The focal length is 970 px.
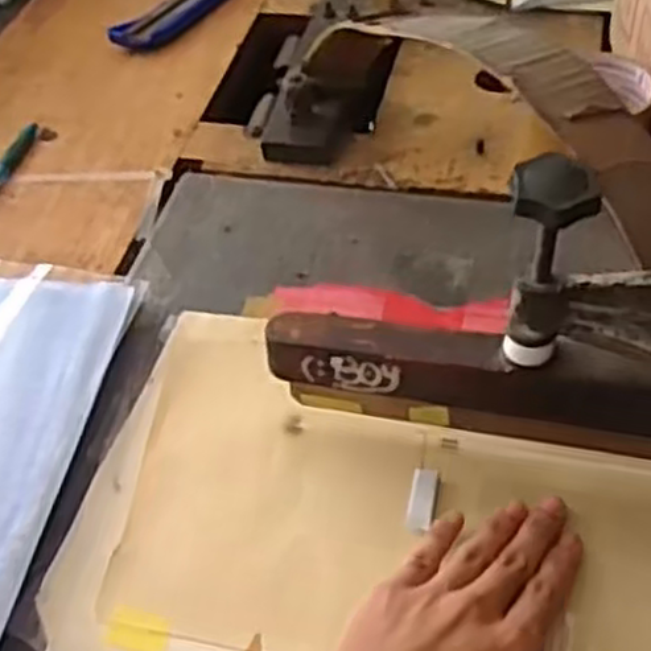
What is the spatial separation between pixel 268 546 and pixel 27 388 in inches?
6.59

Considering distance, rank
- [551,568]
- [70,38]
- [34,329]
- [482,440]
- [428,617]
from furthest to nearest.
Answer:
[70,38]
[34,329]
[482,440]
[551,568]
[428,617]

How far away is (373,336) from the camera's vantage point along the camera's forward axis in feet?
1.546

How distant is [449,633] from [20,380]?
28.1 cm

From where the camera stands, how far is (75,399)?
52.6 centimetres

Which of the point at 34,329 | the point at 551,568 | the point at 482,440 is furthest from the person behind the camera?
the point at 34,329

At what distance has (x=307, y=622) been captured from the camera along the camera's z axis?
0.443m

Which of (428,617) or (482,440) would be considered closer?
(428,617)

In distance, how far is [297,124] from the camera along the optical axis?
0.691m

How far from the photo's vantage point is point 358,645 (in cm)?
37.8

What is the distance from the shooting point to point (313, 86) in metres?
0.689

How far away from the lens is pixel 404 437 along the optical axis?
50.4 cm

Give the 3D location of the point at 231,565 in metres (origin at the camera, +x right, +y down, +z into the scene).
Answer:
(-0.045, 0.115, 0.461)

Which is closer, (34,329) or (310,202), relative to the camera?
(34,329)

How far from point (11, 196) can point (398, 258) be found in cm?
28.5

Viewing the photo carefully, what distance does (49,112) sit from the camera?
2.535 ft

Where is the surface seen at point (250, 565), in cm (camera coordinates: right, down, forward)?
(-3.6, 11.5, 46.1)

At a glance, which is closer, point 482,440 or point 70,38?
point 482,440

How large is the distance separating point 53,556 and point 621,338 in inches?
11.20

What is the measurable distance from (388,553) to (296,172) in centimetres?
31.3

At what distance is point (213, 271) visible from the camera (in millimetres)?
616

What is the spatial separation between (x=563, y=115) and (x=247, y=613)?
28.6cm

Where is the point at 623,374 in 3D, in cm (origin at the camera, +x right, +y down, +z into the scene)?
(13.6, 2.2, 44.6)
